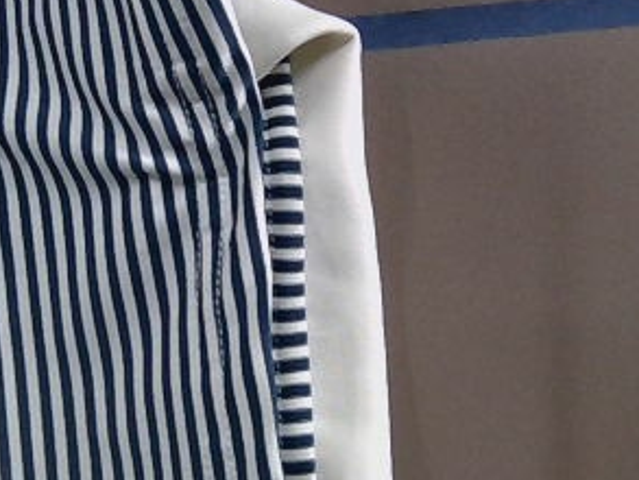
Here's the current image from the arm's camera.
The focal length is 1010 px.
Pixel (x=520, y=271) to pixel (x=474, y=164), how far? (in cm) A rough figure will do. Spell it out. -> Three centimetres.
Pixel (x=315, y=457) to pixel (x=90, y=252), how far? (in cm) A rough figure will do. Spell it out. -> Eight centimetres.
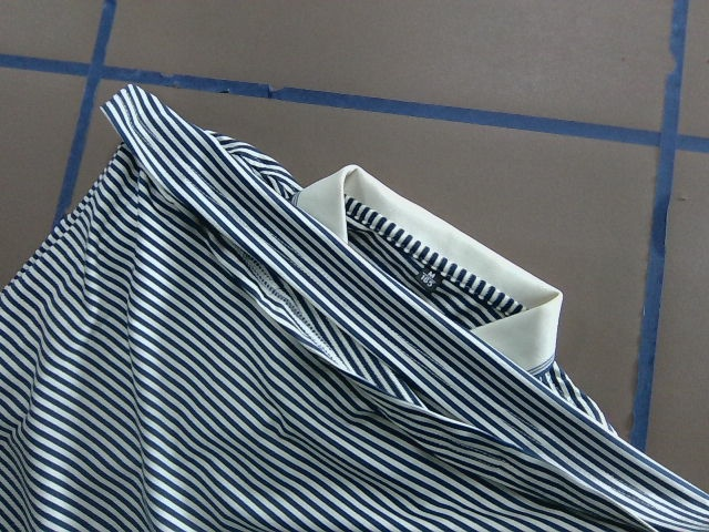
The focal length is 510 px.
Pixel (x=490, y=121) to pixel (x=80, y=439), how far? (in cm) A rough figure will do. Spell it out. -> Thirty-three centimetres.
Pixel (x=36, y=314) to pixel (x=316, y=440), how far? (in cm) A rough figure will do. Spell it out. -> Twenty centimetres.
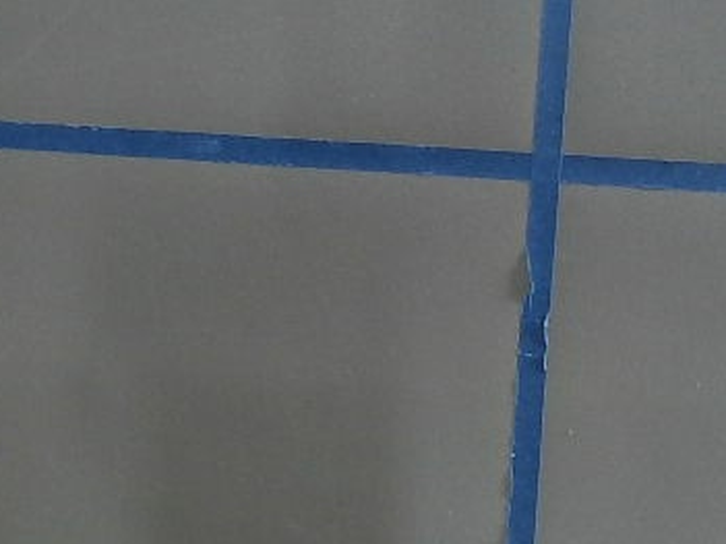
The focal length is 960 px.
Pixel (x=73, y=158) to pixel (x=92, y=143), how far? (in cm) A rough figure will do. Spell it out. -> One centimetre.
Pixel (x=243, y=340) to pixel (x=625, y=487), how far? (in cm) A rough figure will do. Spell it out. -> Fourteen centimetres.
